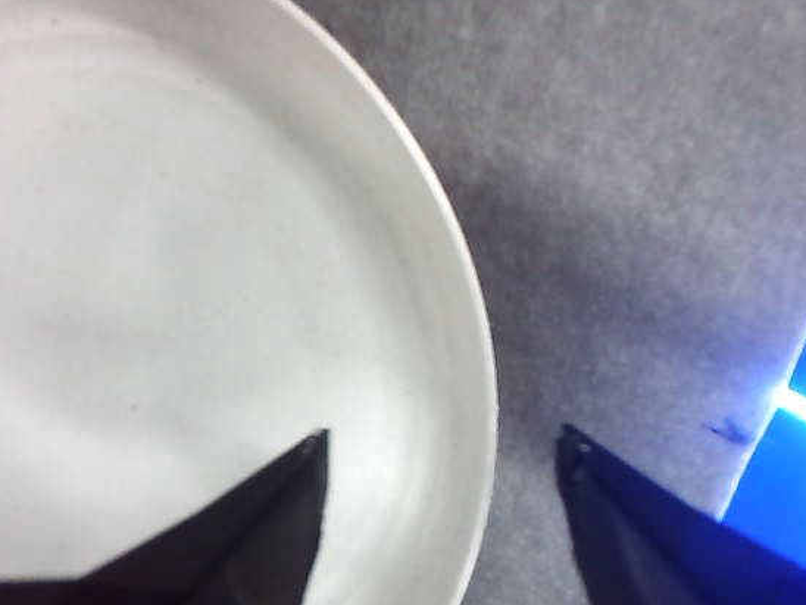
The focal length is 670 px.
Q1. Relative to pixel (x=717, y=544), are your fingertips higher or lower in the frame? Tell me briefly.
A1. In the frame, the fingertips appear higher than pixel (x=717, y=544).

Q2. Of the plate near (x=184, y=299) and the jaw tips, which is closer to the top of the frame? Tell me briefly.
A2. The plate near (x=184, y=299) is closer to the top edge than the jaw tips.

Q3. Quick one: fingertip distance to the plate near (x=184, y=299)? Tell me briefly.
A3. The separation between the fingertips and the plate near (x=184, y=299) measures 3.3 in.

